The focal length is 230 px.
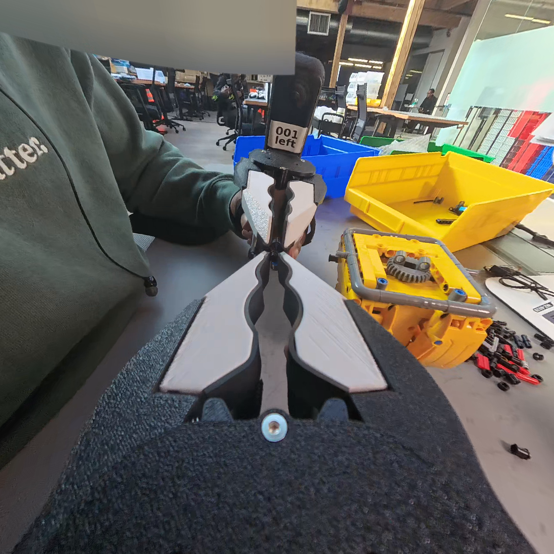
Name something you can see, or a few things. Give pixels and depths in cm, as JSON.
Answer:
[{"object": "green sweatshirt", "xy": [60, 179], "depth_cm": 18.7}, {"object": "yellow bin", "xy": [389, 185], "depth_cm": 50.4}, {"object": "blue bin", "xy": [338, 155], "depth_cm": 48.3}]

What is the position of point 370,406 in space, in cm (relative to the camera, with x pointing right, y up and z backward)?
(2.4, -3.3, -5.9)

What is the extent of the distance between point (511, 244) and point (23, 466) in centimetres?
70.0

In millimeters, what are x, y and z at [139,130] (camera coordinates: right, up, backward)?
(-183, 196, -310)

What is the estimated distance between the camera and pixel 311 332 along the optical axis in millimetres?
80

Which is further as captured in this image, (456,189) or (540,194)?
(456,189)

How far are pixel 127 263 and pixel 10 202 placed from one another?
90 mm

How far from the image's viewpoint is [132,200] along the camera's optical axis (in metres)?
0.347

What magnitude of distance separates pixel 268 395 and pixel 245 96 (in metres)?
3.993

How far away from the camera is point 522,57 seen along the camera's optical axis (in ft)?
11.708

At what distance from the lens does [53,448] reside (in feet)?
0.506

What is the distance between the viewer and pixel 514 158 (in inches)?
151.29

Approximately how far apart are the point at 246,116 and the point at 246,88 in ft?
2.464

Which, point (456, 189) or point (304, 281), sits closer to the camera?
point (304, 281)

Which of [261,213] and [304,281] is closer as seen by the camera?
[304,281]

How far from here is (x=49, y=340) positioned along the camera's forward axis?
15.4 cm

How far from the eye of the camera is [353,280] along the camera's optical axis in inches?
6.10

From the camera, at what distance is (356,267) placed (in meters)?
0.163
